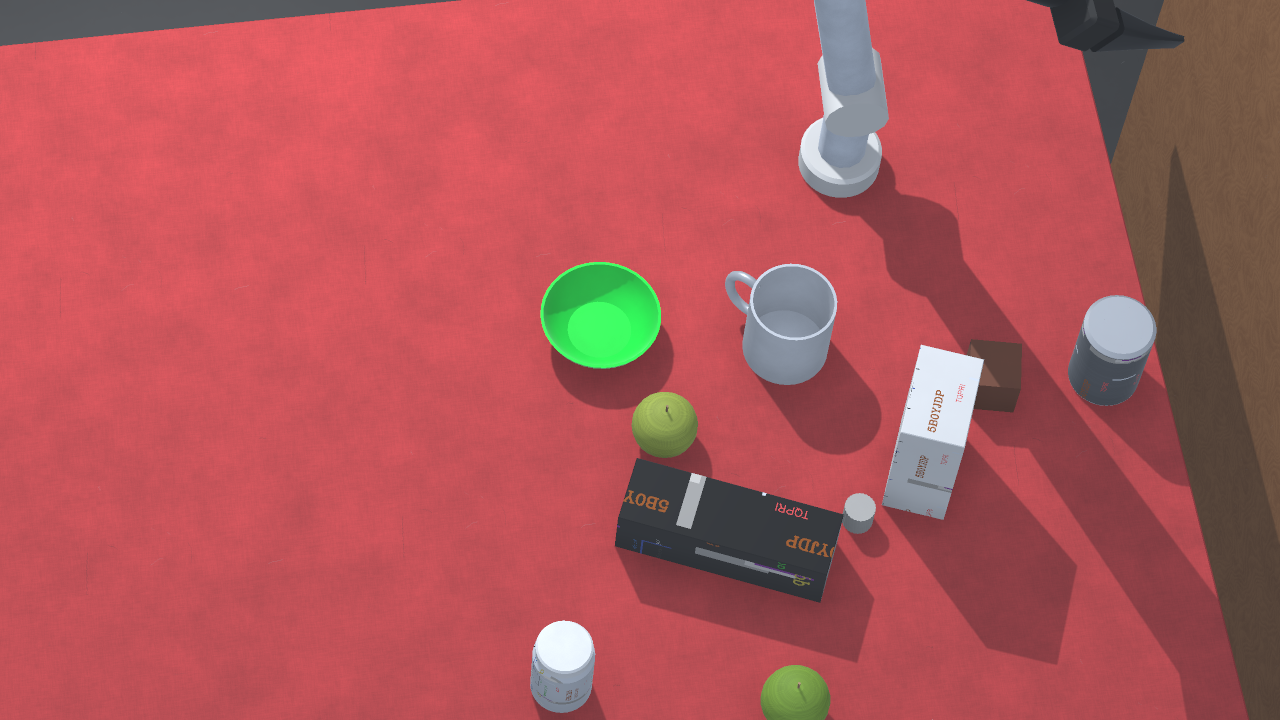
[request] Compute the depth of the jar near column 562, row 667 in camera coordinates. Answer in meters. Tell me briefly.
[reply] Approximately 3.57m.
[request] If I'm looking through this camera, how far away is the can near column 1111, row 350 in meters? Tell me briefly.
[reply] About 3.75m.
[request] Camera distance of the block near column 997, row 374 in meters? Tell me briefly.
[reply] I'd estimate 3.80m.
[request] The box near column 933, row 432: more than 9m from the lens or not? True or false?
[reply] False
[request] Say the depth of the spot at pixel column 1142, row 350. Answer in meters. Tell me briefly.
[reply] Approximately 3.76m.
